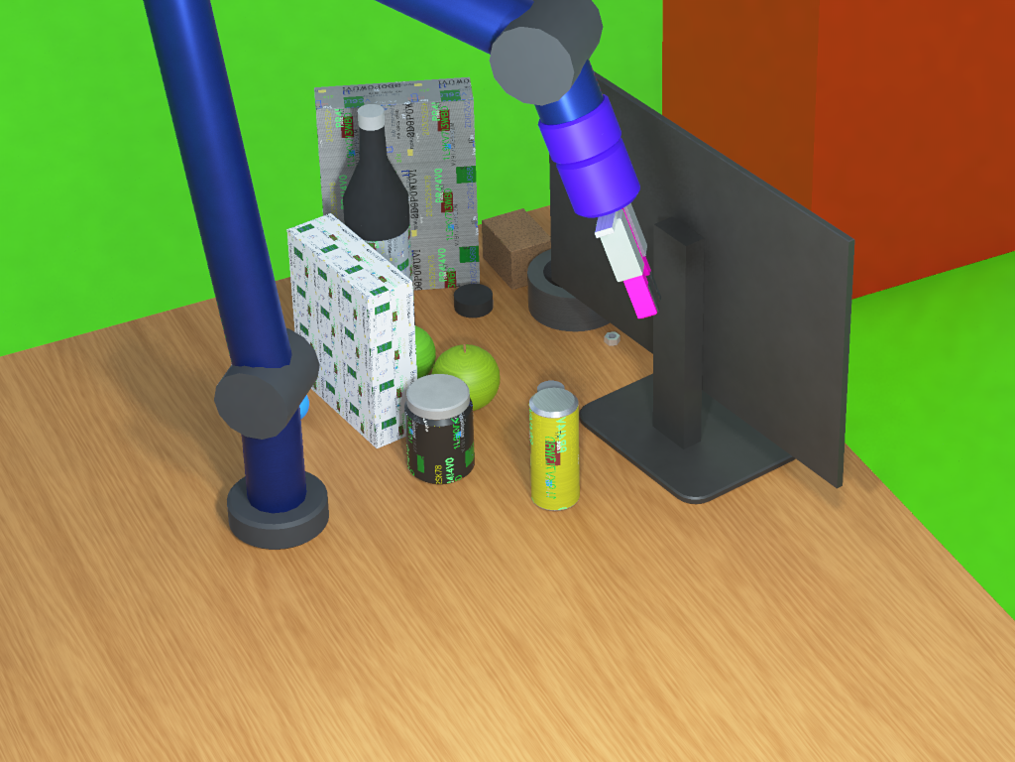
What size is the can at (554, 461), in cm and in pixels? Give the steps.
Physical size ≈ 13.9 cm
Edge pixels: (553, 388), (555, 510)
Size in pixels = √((555 − 553)² + (510 − 388)²) = 122 px
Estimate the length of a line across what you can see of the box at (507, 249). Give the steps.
Physical size ≈ 7.8 cm
Edge pixels: (490, 265), (537, 223)
Size in pixels = √((537 − 490)² + (265 − 223)²) = 63 px
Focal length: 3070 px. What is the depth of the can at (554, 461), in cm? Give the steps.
Distance from the camera = focal length × physical size / size in pixels = 3070 × 13.9 / 122 = 349.8 cm
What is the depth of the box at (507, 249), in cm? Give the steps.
Distance from the camera = focal length × physical size / size in pixels = 3070 × 7.8 / 63 = 380.1 cm
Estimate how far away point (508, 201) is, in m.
5.294
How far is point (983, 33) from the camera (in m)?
4.839
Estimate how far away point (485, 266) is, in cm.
374.4
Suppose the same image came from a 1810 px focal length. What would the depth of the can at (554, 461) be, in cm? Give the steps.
Distance from the camera = focal length × physical size / size in pixels = 1810 × 13.9 / 122 = 206.2 cm
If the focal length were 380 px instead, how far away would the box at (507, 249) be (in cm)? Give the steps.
Distance from the camera = focal length × physical size / size in pixels = 380 × 7.8 / 63 = 47.0 cm
